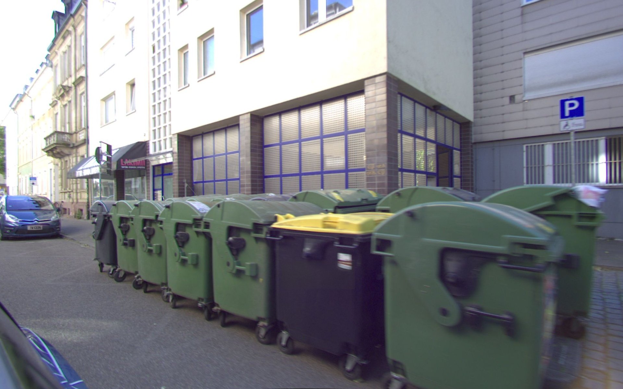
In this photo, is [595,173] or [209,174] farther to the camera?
[209,174]

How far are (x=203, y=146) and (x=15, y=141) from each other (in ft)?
142

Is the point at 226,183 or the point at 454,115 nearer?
the point at 454,115

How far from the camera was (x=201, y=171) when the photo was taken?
12.1 meters

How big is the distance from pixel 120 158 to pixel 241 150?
6823 millimetres

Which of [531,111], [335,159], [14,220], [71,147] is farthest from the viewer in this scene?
[71,147]

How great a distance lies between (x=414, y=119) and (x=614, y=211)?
566 centimetres

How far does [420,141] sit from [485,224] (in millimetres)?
6876

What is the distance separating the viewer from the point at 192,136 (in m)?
12.4

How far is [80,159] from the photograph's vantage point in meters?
20.7

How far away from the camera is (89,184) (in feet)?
64.1

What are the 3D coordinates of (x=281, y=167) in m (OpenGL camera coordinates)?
(-0.70, 0.71, -9.06)

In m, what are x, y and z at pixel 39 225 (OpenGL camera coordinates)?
(-9.82, -1.16, -11.88)

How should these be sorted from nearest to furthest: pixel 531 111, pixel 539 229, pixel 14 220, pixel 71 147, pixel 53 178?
1. pixel 539 229
2. pixel 531 111
3. pixel 14 220
4. pixel 71 147
5. pixel 53 178

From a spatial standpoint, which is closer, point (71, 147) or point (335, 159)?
point (335, 159)

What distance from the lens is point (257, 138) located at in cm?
943

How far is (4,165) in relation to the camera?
4804cm

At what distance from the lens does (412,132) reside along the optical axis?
7.79 metres

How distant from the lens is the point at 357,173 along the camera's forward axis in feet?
24.3

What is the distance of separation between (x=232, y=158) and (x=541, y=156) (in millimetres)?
9617

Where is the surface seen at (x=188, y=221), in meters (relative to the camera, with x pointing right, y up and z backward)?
(-1.39, -0.33, -3.82)

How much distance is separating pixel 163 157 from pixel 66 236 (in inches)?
181

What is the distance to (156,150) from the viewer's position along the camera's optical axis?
1345 centimetres
